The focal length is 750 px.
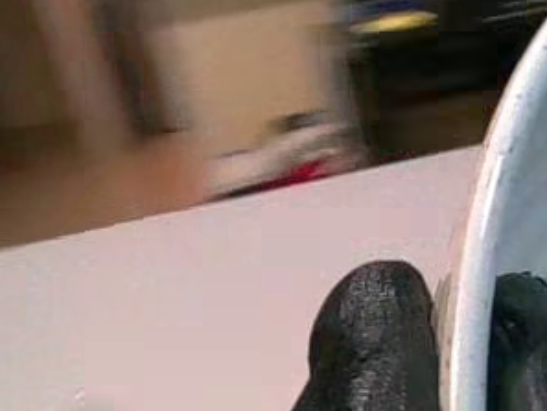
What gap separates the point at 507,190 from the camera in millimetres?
73

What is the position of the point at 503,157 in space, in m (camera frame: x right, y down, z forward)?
(0.023, -0.005, 0.073)

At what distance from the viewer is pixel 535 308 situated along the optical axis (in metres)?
0.072

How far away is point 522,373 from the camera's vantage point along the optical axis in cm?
6.6

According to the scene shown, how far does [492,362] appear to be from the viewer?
0.071 meters

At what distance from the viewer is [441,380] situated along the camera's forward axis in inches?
2.73

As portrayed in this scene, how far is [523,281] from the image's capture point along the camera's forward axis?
77mm

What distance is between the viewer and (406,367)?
0.224 ft

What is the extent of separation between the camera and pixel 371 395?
0.214ft

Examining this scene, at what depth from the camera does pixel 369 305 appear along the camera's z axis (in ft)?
0.251
